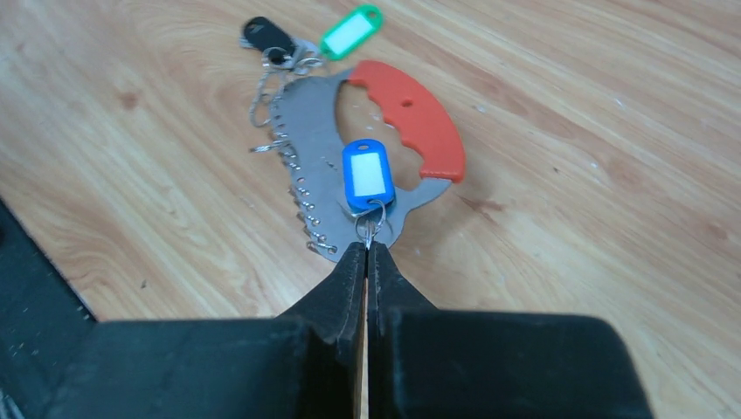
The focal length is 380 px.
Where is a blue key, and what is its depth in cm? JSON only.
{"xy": [366, 169], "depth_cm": 16.9}
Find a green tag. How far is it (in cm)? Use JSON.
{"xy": [348, 34], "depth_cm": 24.7}
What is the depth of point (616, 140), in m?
0.203
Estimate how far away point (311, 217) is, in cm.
19.4
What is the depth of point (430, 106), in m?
0.211
